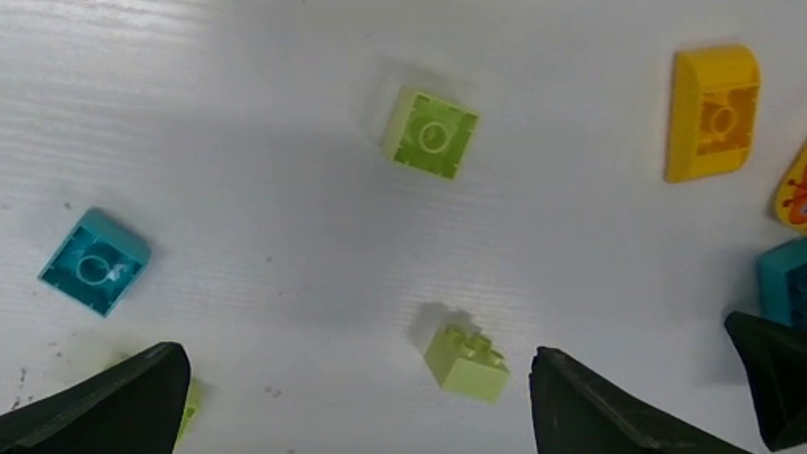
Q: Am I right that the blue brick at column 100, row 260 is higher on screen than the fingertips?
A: Yes.
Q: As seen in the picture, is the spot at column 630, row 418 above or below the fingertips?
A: In the picture, the spot at column 630, row 418 is below the fingertips.
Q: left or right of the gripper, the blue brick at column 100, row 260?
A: I'd say left.
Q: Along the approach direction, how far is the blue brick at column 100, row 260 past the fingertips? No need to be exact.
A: Around 93 mm to go.
